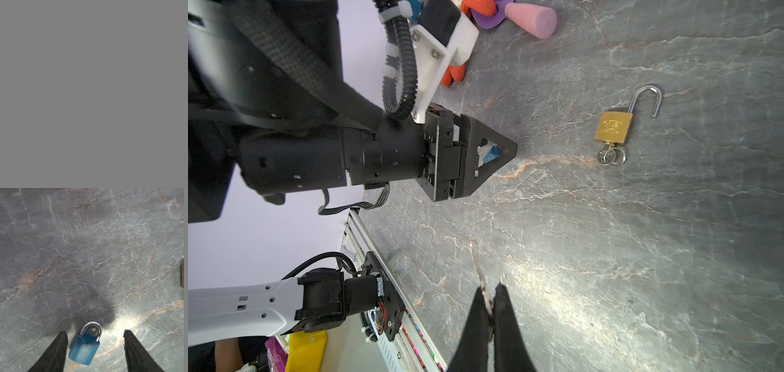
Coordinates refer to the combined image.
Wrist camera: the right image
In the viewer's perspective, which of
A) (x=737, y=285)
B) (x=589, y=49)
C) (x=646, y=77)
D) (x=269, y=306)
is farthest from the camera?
(x=269, y=306)

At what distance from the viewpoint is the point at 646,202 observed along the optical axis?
0.546ft

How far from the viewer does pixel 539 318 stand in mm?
212

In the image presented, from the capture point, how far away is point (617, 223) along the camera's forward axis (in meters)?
0.177

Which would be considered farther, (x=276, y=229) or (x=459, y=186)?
(x=276, y=229)

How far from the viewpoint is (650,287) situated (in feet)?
0.518

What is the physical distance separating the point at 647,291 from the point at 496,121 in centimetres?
22.9

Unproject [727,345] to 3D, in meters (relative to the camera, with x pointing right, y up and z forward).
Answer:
(0.148, -0.097, 0.130)

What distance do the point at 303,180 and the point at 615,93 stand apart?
0.255 m

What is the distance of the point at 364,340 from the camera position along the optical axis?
0.467 metres

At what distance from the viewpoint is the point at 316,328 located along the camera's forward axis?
32.9 cm

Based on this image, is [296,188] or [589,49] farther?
[589,49]

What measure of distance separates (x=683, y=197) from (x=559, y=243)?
4.02 inches

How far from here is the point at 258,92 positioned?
95mm

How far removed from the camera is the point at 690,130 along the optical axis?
0.154 m

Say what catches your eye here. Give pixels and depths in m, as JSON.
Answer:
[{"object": "brass lock", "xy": [612, 127], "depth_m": 0.180}, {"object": "thin metal key", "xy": [478, 263], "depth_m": 0.274}]

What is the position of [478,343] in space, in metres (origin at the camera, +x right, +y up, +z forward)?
(-0.003, -0.046, 0.062)

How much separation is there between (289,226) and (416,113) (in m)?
0.645
